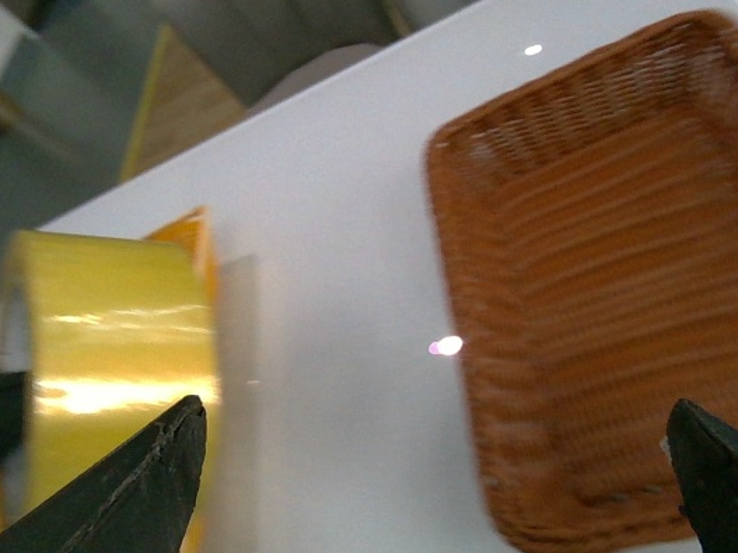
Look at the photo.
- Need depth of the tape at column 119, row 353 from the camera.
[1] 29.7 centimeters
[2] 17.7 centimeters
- [2]
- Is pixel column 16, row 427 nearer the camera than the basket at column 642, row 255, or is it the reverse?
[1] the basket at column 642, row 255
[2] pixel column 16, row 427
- [2]
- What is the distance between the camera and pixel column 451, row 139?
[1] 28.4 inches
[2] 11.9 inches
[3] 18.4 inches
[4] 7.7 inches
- [3]
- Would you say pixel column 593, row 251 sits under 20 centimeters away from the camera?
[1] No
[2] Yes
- [1]
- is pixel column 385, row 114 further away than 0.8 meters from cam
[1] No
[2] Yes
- [1]
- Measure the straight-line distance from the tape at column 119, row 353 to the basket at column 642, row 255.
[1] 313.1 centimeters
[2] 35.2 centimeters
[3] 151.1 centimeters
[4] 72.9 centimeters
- [2]
